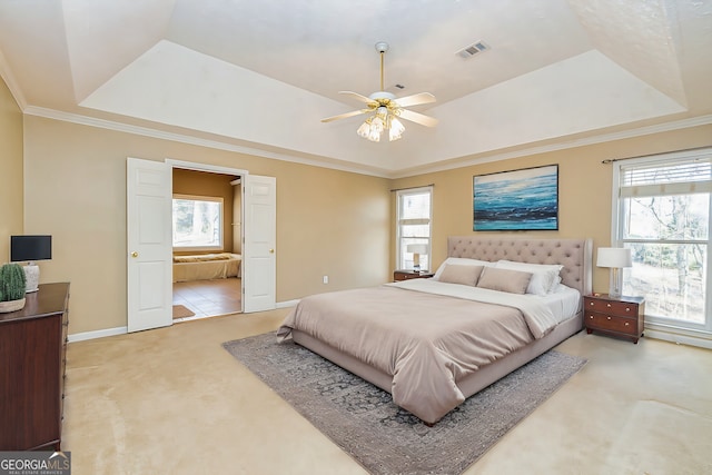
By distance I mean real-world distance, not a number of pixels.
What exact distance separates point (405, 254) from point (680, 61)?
4.99 m

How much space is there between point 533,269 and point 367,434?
3205 millimetres

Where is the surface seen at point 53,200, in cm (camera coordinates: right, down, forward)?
(-335, -41, 362)

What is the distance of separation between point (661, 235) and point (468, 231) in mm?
2437

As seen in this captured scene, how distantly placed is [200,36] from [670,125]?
17.1 ft

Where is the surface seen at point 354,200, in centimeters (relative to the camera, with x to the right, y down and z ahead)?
(-3, -72, 641)

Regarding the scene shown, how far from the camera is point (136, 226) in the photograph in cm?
405

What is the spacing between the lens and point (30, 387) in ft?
5.82

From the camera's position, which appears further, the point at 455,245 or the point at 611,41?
the point at 455,245

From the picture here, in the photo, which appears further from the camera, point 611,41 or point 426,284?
point 426,284

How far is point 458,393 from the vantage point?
2150mm

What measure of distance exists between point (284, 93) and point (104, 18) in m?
2.21

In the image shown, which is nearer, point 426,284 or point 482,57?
point 482,57

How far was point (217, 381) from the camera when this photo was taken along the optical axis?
2.81 meters

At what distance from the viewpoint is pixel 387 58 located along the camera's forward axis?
354cm

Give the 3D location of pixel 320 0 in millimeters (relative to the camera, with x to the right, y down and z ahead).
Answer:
(-287, -1939, 2666)

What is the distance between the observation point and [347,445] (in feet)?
6.49

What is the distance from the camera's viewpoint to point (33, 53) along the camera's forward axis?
2.45 m

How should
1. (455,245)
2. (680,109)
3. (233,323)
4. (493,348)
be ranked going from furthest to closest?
(455,245) → (233,323) → (680,109) → (493,348)

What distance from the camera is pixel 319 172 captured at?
589cm

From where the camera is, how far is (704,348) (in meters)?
3.57

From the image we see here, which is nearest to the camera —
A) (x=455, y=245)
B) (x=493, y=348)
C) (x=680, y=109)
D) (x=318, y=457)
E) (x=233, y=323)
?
(x=318, y=457)

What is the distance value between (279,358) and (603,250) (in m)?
3.95
